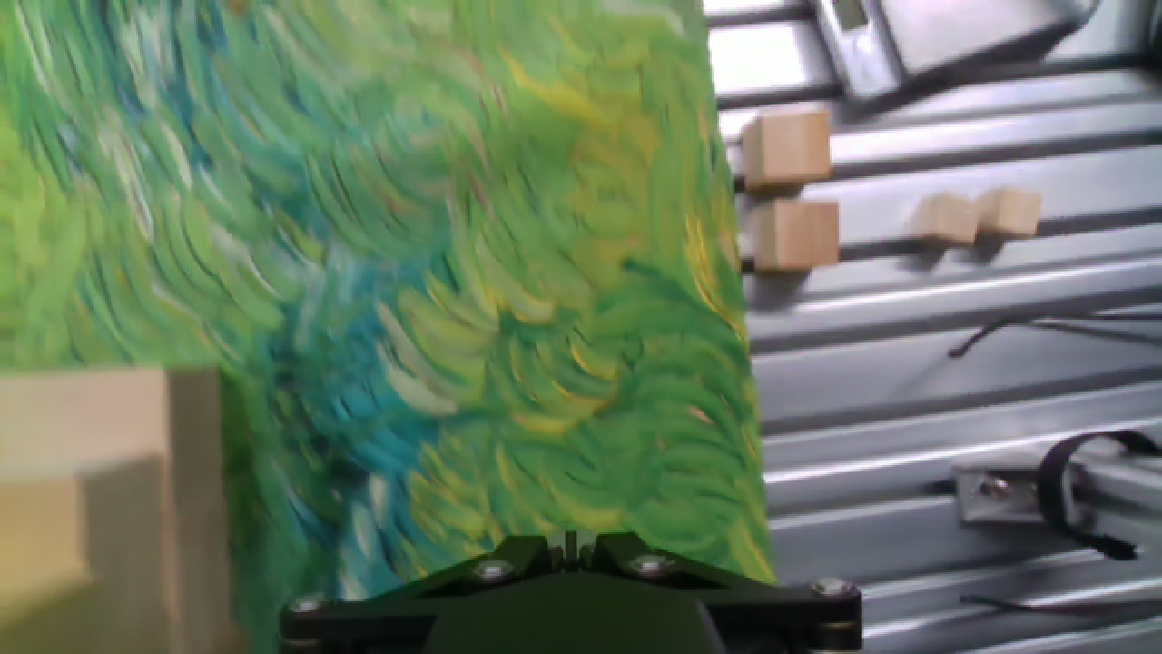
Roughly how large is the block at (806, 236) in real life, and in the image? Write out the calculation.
Real size: about 3.9 cm
Opposite edges: (752, 236), (837, 236)
Apparent size = 837 - 752 = 85 px
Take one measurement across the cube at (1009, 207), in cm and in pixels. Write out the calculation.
Real size: about 2.3 cm
Opposite edges: (1009, 188), (1009, 237)
Apparent size = 237 - 188 = 49 px
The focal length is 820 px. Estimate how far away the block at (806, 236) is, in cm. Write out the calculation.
Depth = focal length * real size / apparent size = 820 * 3.9 / 85 = 37.6 cm
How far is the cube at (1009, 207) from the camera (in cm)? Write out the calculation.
Depth = focal length * real size / apparent size = 820 * 2.3 / 49 = 38.5 cm
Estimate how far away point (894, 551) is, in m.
0.397
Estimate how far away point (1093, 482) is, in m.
0.357
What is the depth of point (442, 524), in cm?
37.2
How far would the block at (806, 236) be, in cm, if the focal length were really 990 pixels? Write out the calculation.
Depth = focal length * real size / apparent size = 990 * 3.9 / 85 = 45.4 cm
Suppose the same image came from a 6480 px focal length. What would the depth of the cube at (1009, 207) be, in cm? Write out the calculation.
Depth = focal length * real size / apparent size = 6480 * 2.3 / 49 = 304.2 cm
